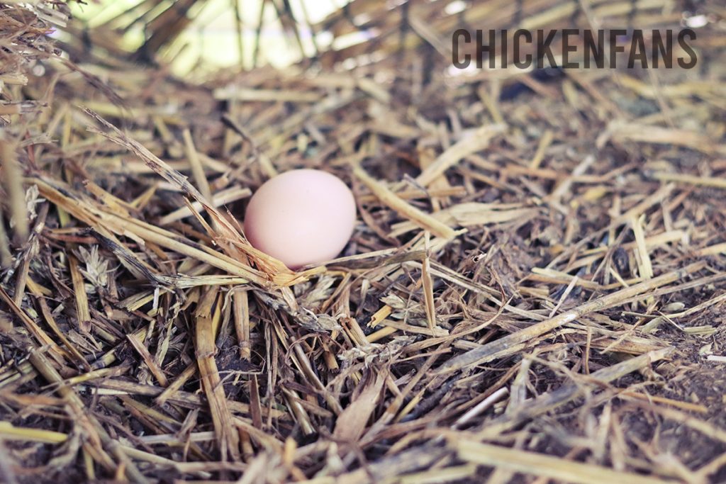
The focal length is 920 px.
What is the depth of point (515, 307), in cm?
41.8
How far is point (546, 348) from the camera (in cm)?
38.9
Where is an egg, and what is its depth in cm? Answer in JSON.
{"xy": [300, 217], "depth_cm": 42.4}
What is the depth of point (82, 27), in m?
0.553
